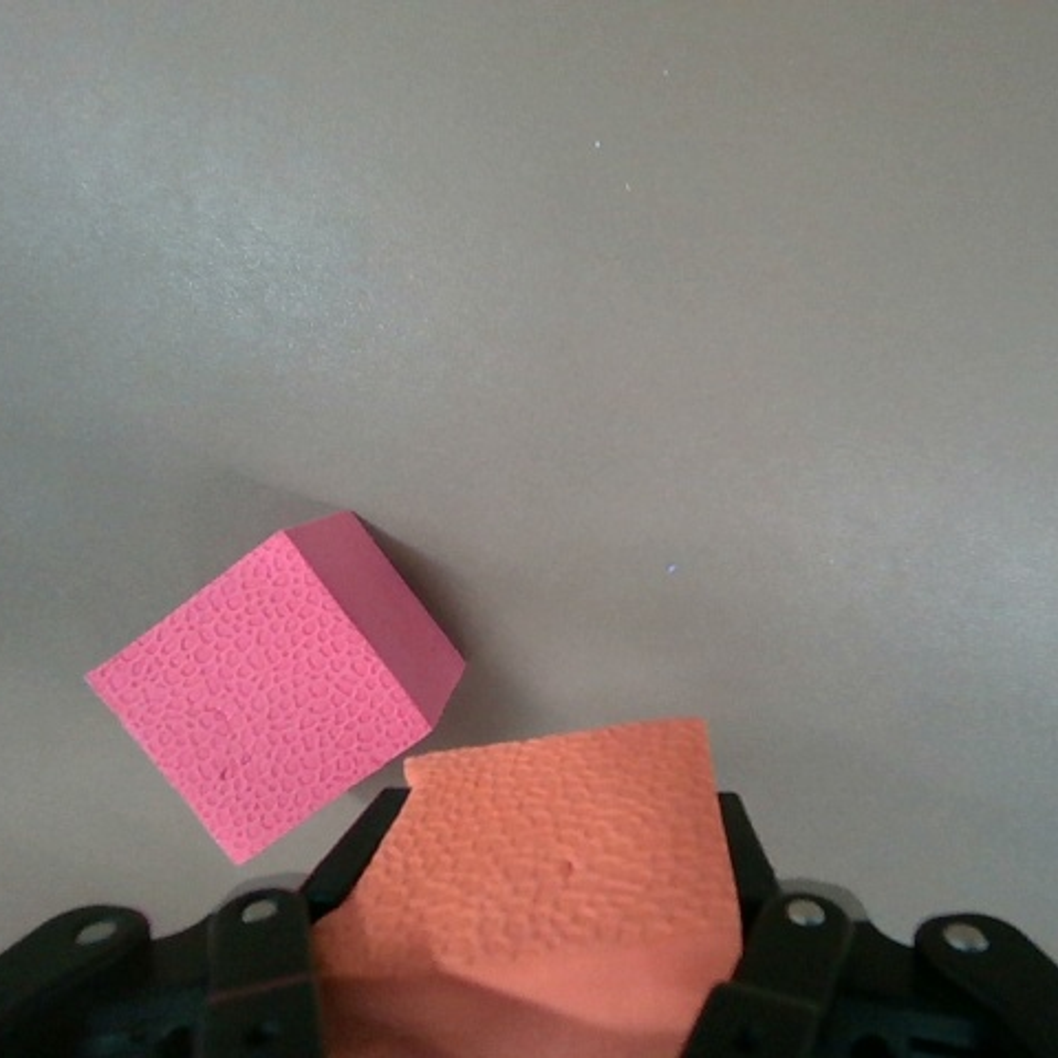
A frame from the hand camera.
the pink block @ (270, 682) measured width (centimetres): 7.9
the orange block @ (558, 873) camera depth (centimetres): 11.5
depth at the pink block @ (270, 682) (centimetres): 20.2
